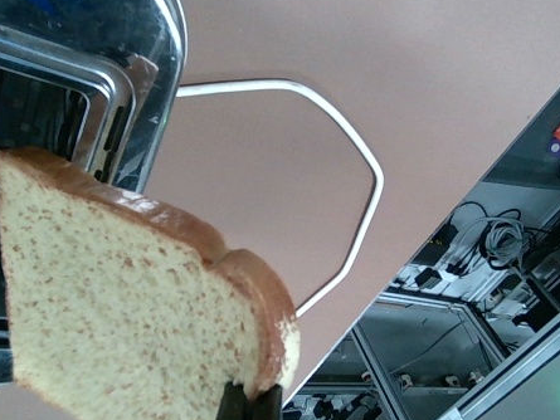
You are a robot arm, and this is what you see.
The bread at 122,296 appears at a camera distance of 16.8 cm.
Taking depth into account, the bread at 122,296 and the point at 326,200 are 36.2 cm apart.
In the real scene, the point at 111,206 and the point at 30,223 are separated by 4.5 cm, point to point.
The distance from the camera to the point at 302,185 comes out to 49.1 cm.
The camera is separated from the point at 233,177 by 46.0 cm.
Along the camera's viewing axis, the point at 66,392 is 20.0 cm out.
